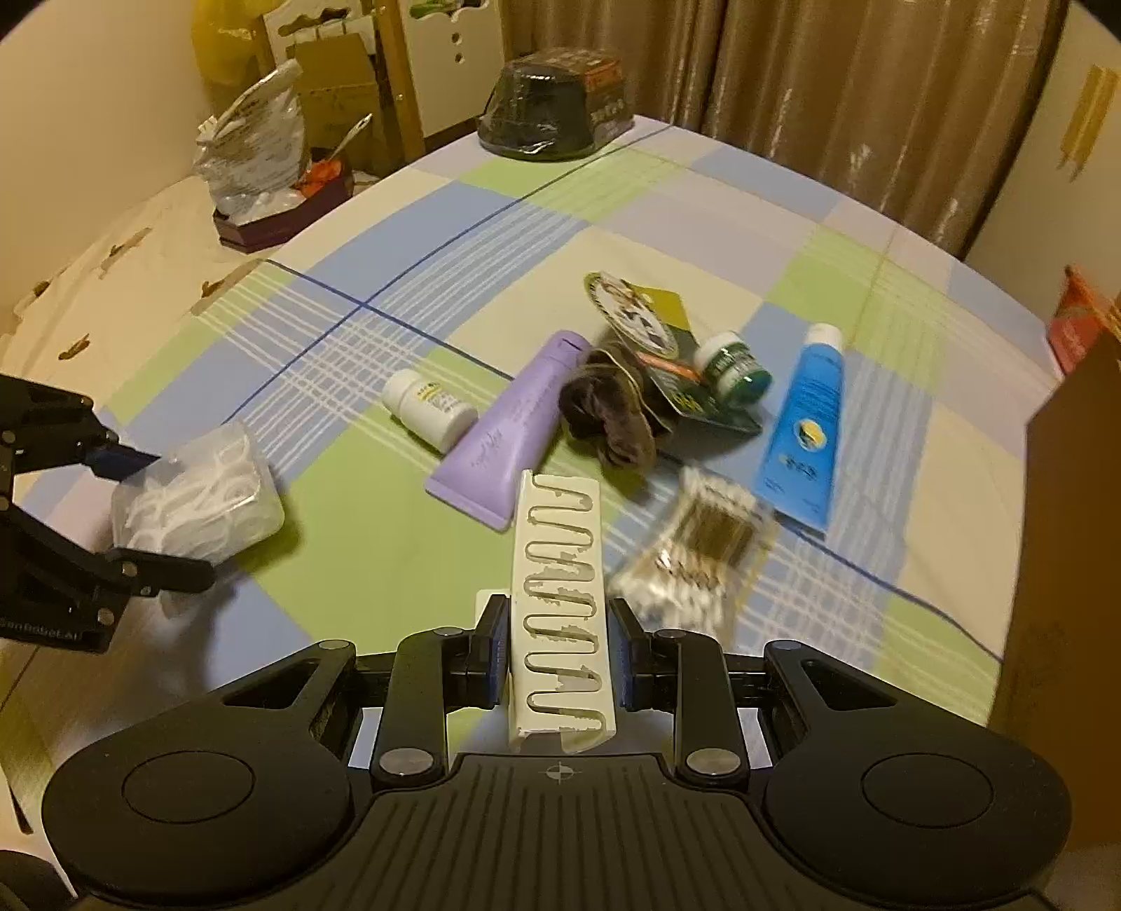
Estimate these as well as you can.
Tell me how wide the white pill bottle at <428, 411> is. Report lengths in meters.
Close to 0.028 m.
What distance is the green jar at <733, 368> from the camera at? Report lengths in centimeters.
Maybe 24.4 cm.
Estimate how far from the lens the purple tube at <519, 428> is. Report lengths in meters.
0.242 m.
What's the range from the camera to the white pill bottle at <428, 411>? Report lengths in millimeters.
237 mm.
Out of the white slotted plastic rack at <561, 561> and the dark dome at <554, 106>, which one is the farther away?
The farther one is the dark dome.
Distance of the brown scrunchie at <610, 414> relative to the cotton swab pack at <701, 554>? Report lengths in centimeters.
They're about 6.8 cm apart.
